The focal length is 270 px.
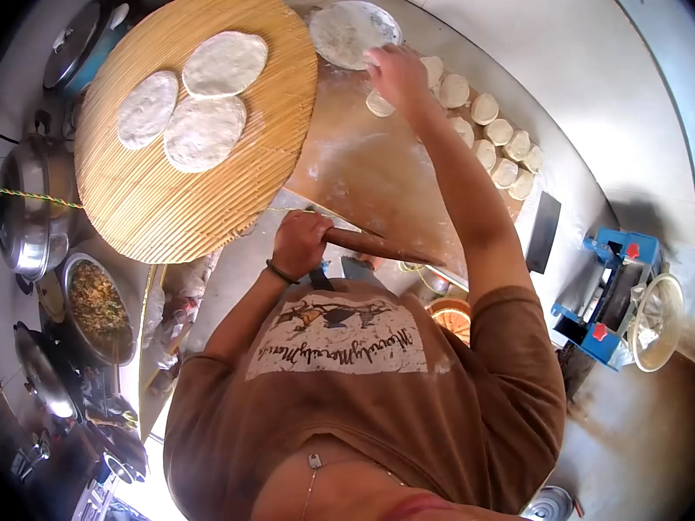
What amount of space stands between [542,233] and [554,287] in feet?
0.811

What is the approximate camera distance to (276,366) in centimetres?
23.7

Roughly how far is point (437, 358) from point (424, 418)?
0.222 feet

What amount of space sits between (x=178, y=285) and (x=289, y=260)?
1627 millimetres

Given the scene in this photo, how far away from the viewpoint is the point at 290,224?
1.584 ft

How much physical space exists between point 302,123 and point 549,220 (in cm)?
81.2

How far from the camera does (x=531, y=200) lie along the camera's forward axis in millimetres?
642

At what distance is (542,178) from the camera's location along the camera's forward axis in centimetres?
63.0

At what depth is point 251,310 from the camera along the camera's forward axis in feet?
1.450

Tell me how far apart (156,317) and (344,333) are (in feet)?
4.242

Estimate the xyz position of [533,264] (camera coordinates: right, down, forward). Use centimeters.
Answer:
(59.1, 1.5, 70.5)

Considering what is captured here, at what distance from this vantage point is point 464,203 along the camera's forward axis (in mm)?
286

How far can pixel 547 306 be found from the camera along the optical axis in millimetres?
778

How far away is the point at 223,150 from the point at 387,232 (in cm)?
36.6

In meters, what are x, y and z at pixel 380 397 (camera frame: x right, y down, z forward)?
(0.027, 0.115, 0.202)

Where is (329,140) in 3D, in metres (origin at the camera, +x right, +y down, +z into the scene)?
(-0.038, -0.241, 0.502)

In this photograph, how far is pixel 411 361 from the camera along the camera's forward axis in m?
0.224

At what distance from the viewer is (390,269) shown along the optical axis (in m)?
1.936
